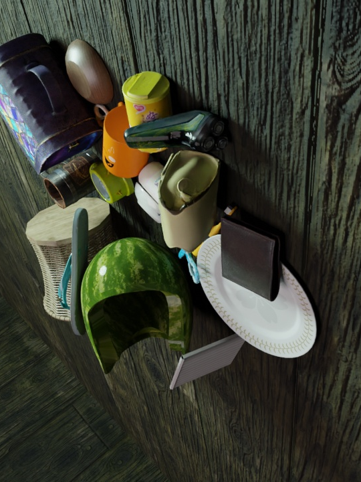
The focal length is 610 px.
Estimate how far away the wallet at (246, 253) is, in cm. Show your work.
Edge pixels: (225, 215), (274, 300)
Real size across the view ≈ 14.7 cm
Size in the image = √((274 − 225)² + (300 − 215)²) = 98 px
Distance from the camera = focal length × real size ÷ size in the image = 610 × 14.7 ÷ 98 = 91.5 cm
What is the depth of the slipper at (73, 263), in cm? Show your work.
Edge pixels: (78, 208), (74, 333)
Real size across the view ≈ 24.9 cm
Size in the image = √((78 − 74)² + (333 − 208)²) = 125 px
Distance from the camera = focal length × real size ÷ size in the image = 610 × 24.9 ÷ 125 = 121.5 cm
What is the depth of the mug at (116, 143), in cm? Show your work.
Edge pixels: (106, 115), (136, 176)
Real size across the view ≈ 11.3 cm
Size in the image = √((136 − 106)² + (176 − 115)²) = 68 px
Distance from the camera = focal length × real size ÷ size in the image = 610 × 11.3 ÷ 68 = 101.4 cm
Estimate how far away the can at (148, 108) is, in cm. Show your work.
Edge pixels: (143, 71), (158, 152)
Real size across the view ≈ 12.0 cm
Size in the image = √((158 − 143)² + (152 − 71)²) = 82 px
Distance from the camera = focal length × real size ÷ size in the image = 610 × 12.0 ÷ 82 = 89.3 cm
